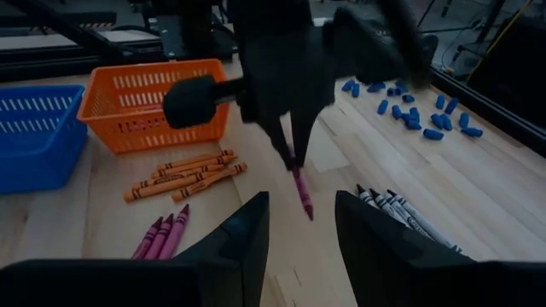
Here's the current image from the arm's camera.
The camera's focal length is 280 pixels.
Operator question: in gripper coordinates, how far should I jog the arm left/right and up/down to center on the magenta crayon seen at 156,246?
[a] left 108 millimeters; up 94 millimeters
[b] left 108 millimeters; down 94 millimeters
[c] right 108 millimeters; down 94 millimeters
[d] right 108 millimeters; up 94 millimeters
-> [b] left 108 millimeters; down 94 millimeters
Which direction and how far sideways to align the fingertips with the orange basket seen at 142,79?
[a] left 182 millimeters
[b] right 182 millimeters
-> [a] left 182 millimeters
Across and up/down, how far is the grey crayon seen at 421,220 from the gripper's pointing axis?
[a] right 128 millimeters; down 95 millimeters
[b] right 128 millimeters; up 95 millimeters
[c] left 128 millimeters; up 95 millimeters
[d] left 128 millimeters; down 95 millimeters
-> [a] right 128 millimeters; down 95 millimeters
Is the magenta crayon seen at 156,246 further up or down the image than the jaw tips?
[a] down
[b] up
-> [a] down
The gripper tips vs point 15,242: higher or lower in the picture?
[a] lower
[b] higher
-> [b] higher
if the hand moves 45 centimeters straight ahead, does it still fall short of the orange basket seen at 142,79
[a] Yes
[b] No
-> [b] No
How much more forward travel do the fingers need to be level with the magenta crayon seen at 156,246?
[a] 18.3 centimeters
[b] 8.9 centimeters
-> [b] 8.9 centimeters
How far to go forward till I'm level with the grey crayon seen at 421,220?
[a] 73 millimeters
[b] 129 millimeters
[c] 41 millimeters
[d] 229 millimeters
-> [b] 129 millimeters
